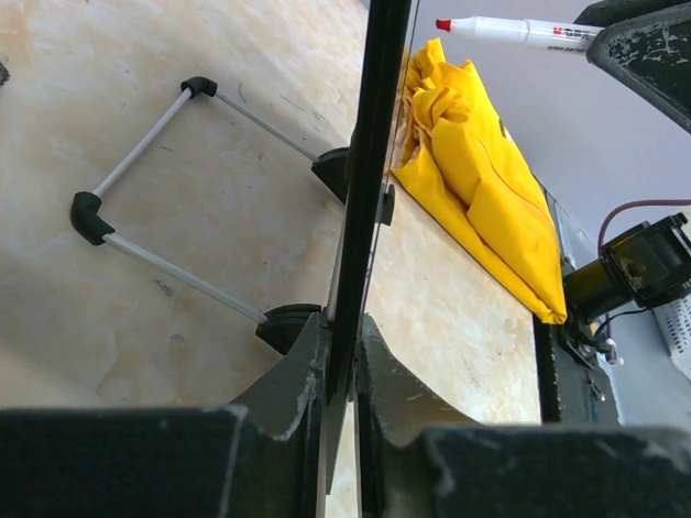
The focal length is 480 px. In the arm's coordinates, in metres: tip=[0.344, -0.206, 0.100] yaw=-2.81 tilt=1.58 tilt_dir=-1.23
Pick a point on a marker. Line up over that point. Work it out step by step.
Marker: at (536, 33)
Where the gripper would land: (215, 419)
Offset right in the picture ≈ 0.027 m
Offset up in the picture ≈ 0.094 m
Picture right, in the arm's axes = (cos(yaw), sin(yaw)) = (cos(-2.81), sin(-2.81)) = (-0.946, -0.326)
Picture up, in the arm's axes = (-sin(yaw), cos(yaw)) = (0.326, -0.946)
Move = offset right × picture right + offset up × picture up = 0.027 × (-0.946, -0.326) + 0.094 × (0.326, -0.946) = (0.005, -0.098) m
New position = tip + move = (0.344, -0.206) + (0.005, -0.098) = (0.349, -0.304) m
Distance to move = √(0.005² + (-0.098)²) = 0.098 m
Lined up before moving (within 0.02 m)? 0.098 ≥ 0.02, so no
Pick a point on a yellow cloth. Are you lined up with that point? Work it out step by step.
Yellow cloth: at (464, 173)
Where the gripper would land: (215, 419)
Offset right in the picture ≈ 0.182 m
Offset up in the picture ≈ 0.270 m
Picture right, in the arm's axes = (cos(yaw), sin(yaw)) = (cos(-2.81), sin(-2.81)) = (-0.946, -0.326)
Picture up, in the arm's axes = (-sin(yaw), cos(yaw)) = (0.326, -0.946)
Move = offset right × picture right + offset up × picture up = 0.182 × (-0.946, -0.326) + 0.270 × (0.326, -0.946) = (-0.084, -0.315) m
New position = tip + move = (0.344, -0.206) + (-0.084, -0.315) = (0.260, -0.521) m
Distance to move = √((-0.084)² + (-0.315)²) = 0.326 m
Lined up (within 0.02 m)? 0.326 ≥ 0.02, so no
